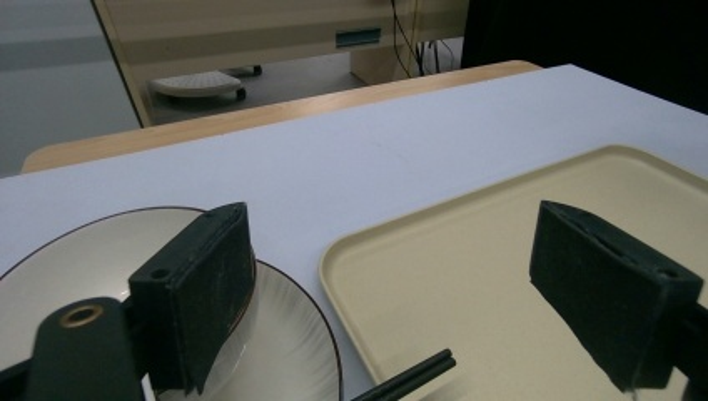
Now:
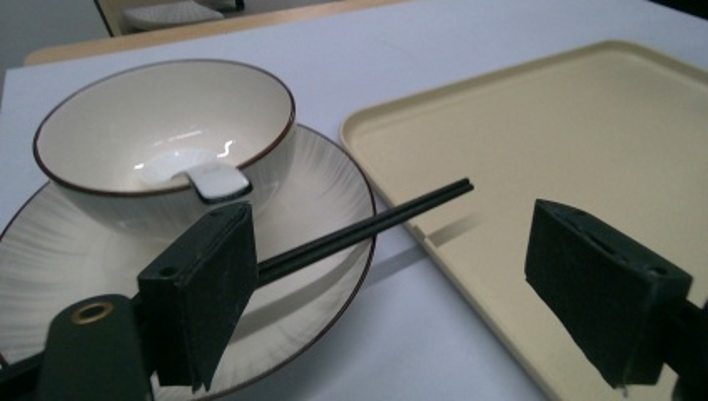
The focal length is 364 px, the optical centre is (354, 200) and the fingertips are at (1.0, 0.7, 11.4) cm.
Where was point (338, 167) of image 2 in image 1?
[309, 322]
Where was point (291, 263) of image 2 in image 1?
out of view
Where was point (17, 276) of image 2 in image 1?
out of view
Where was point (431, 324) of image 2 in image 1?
out of view
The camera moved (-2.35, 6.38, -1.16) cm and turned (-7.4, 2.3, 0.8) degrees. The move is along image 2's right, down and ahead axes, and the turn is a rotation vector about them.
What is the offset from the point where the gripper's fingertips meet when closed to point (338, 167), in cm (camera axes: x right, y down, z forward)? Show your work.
Match in image 1: (309, 322)
Lens distortion: small
Corrected for the turn = (309, 322) rotated by (7.4, -2.3, -0.8) degrees = (297, 273)
Shift in y = 273 - 167 = 106 px
Pixels from centre = 273 - 200 = 73 px
Depth = (focal length × move down - pixels from centre × move ahead) / shift = (364 × 6.38 - 73 × (-1.16)) / 106 = (2322.32 - (-84.68)) / 106 = 2407 / 106 = 22.7 cm
Right of the camera = (x - centre x) × depth / focal length = (338 - 354) × 22.7 / 364 = -1.0 cm
Down from the camera = (y - centre y) × depth / focal length = (167 - 200) × 22.7 / 364 = -2.1 cm
From the fingertips = (right, down, depth) - fingertips = (-1.0, -2.1, 22.7) - (1.0, 0.7, 11.4) = (-2.0, -2.8, 11.3) cm
Between the fingers? no
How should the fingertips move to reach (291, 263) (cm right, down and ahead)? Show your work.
Match in image 1: out of view, so can't triangulate
Depth by eye ≈ 15.4 cm
Right of the camera = (x - centre x) × depth / focal length = (291 - 354) × 15.4 / 364 = -2.7 cm
Down from the camera = (y - centre y) × depth / focal length = (263 - 200) × 15.4 / 364 = 2.7 cm
From the fingertips = (right, down, depth) - fingertips = (-2.7, 2.7, 15.4) - (1.0, 0.7, 11.4) = (-3.7, 2.0, 4.0) cm
Between the fingers? no
